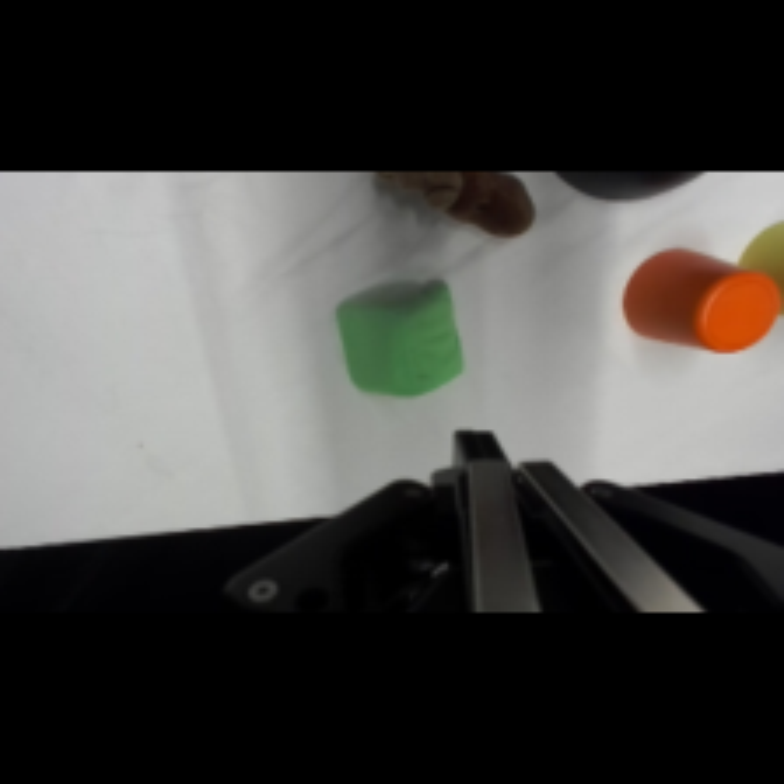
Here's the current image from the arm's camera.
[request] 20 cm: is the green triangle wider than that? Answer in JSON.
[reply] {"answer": false}
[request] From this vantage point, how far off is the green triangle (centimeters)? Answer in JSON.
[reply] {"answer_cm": 32.1}
